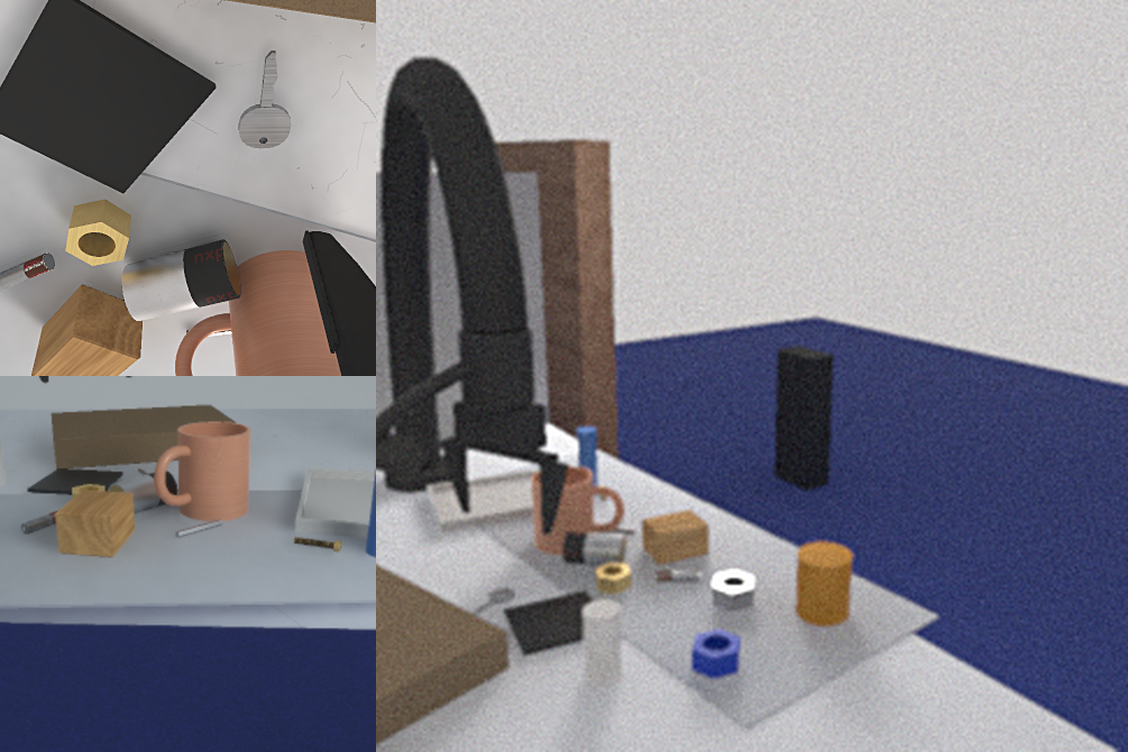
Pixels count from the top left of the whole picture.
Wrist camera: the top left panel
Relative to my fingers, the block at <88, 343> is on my left.
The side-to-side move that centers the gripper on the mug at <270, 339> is 6.0 centimetres right.
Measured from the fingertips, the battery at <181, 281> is 15.0 centimetres away.
